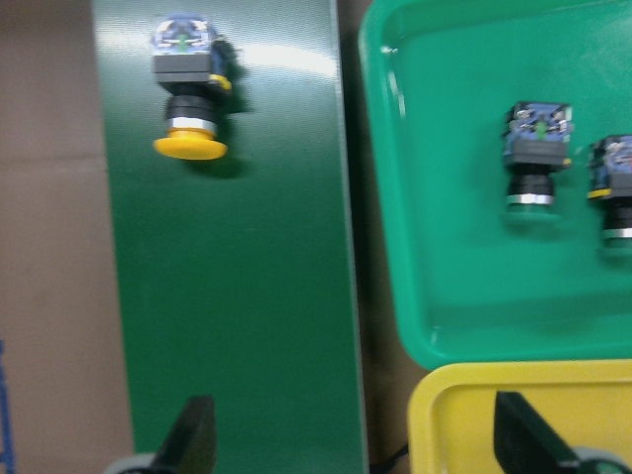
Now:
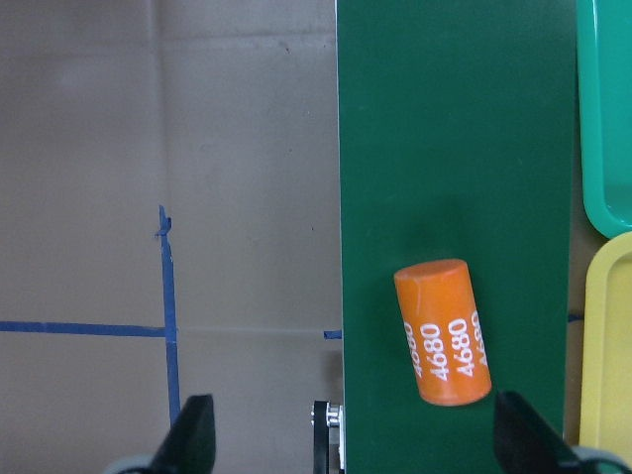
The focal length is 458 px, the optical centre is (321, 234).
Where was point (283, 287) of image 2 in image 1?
[115, 413]
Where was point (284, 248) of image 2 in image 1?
[114, 373]
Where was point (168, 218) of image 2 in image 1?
[2, 341]
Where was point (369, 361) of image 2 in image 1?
out of view
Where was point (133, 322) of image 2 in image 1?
out of view
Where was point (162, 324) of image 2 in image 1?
[2, 450]
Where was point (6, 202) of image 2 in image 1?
out of view
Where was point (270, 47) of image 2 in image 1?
[92, 167]
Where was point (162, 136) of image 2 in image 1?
out of view
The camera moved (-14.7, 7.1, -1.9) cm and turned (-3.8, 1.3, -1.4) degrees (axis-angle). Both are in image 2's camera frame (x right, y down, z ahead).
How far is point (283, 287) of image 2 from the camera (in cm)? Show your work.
Same point in image 1: (115, 413)
Lens distortion: small
Corrected for the turn = (115, 413) rotated by (3.8, -1.3, 1.4) degrees = (103, 375)
Disparity in x = 103 - 283 = -180 px
Pixels from centre = 103 - 321 = -218 px
Depth = (focal length * move right - pixels from centre * move ahead) / disparity = (458 * (-14.7) - (-218) * (-1.9)) / (-180) = (-6732.6 - 414.2) / (-180) = -7146.8 / (-180) = 39.7 cm
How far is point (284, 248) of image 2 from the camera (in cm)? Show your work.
Same point in image 1: (114, 373)
Lens distortion: small
Corrected for the turn = (114, 373) rotated by (3.8, -1.3, 1.4) degrees = (102, 337)
Disparity in x = 102 - 284 = -182 px
Pixels from centre = 102 - 321 = -219 px
Depth = (focal length * move right - pixels from centre * move ahead) / disparity = (458 * (-14.7) - (-219) * (-1.9)) / (-182) = (-6732.6 - 416.1) / (-182) = -7148.7 / (-182) = 39.3 cm
